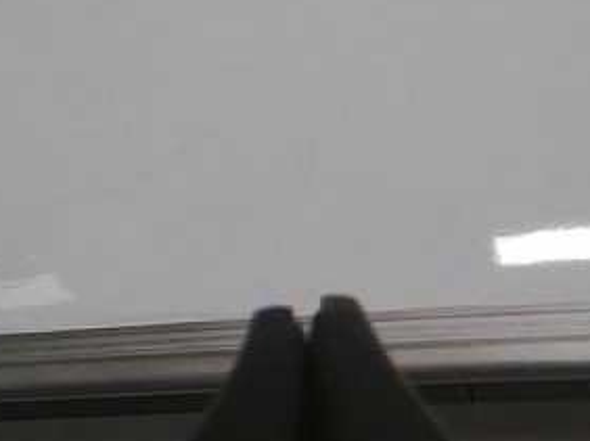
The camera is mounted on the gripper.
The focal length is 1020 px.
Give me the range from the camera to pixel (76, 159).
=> 352 millimetres
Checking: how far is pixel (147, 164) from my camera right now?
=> 344 millimetres
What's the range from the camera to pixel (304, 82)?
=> 331 millimetres
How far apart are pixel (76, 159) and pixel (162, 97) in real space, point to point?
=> 37 millimetres
